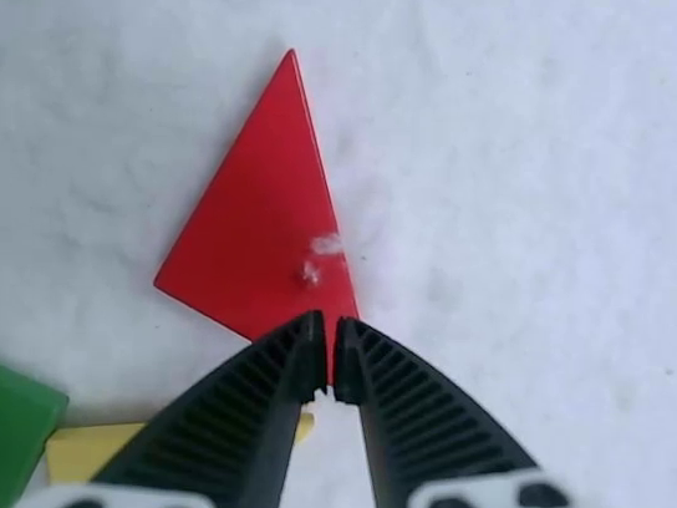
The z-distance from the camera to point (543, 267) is 5.8 in.
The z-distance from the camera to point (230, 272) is 5.5 in.
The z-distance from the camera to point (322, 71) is 5.5 in.
